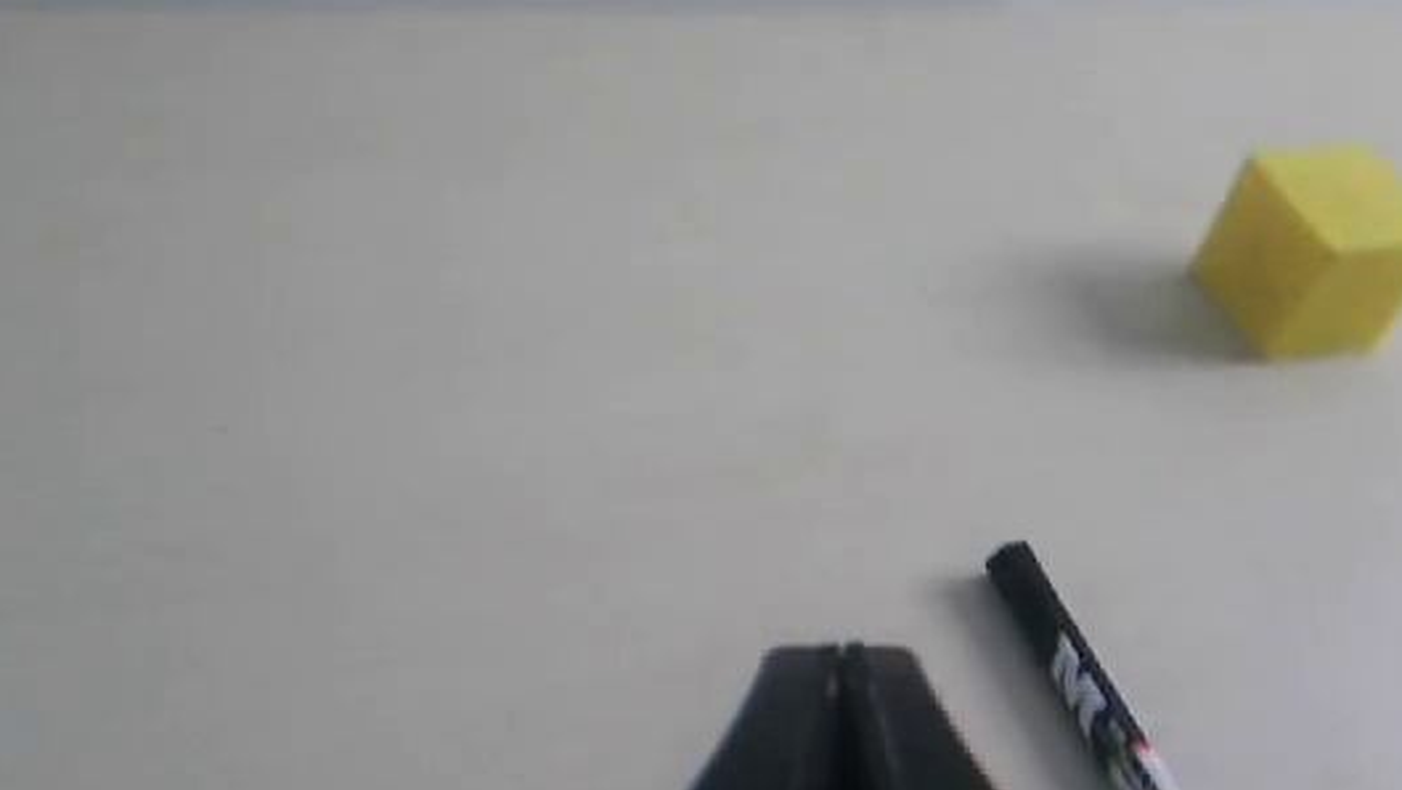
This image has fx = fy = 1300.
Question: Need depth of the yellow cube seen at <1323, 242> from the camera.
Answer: The camera is 490 millimetres from the yellow cube seen at <1323, 242>.

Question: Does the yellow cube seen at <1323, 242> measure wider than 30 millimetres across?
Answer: Yes.

